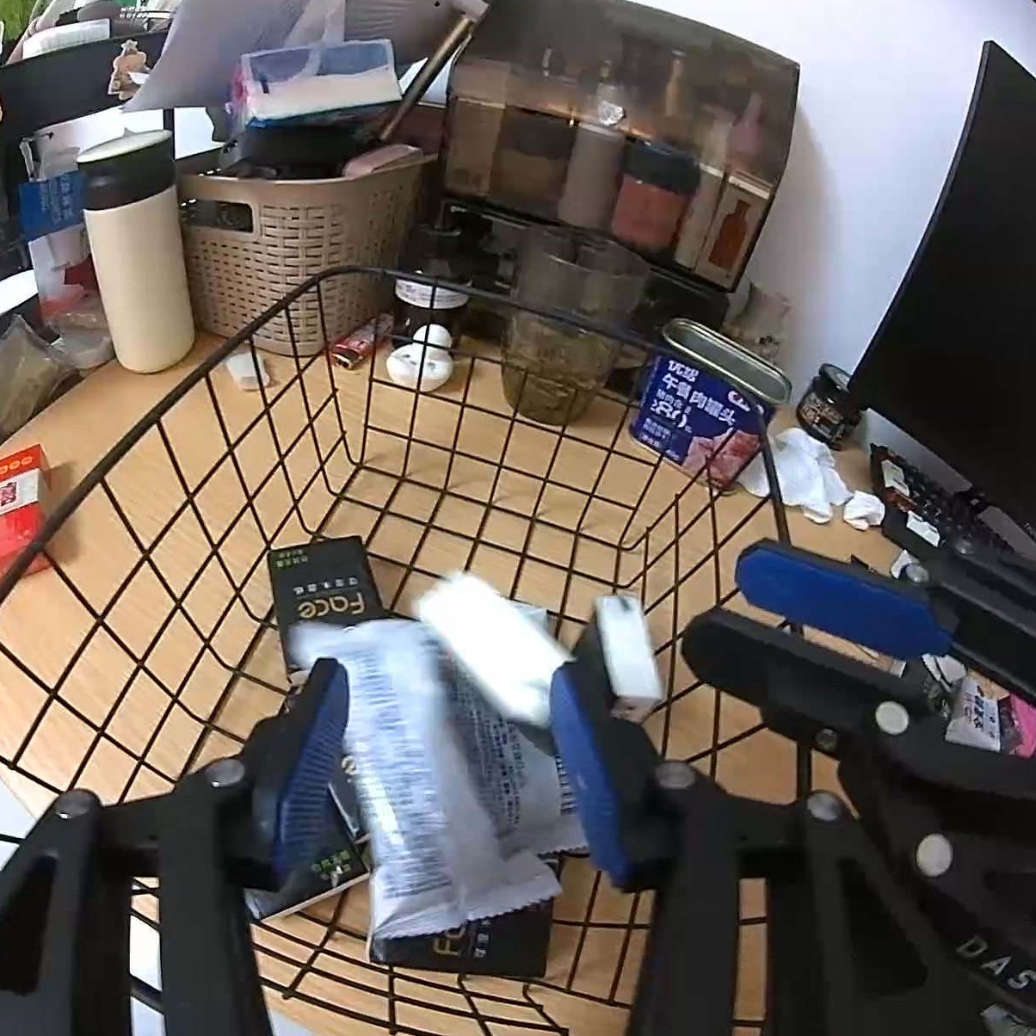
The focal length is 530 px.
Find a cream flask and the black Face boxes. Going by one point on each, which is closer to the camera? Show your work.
Cream flask: pixel (134, 250), depth ≈ 26.5 cm
Black Face boxes: pixel (323, 595), depth ≈ 22.0 cm
Depths: 22.0 < 26.5
Closer to the camera: black Face boxes
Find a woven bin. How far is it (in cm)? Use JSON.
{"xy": [298, 242], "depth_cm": 28.9}
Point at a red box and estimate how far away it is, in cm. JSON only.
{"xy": [5, 508], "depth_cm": 22.0}
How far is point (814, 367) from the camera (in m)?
0.419
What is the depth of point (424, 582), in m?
0.262
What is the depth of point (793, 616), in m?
0.107
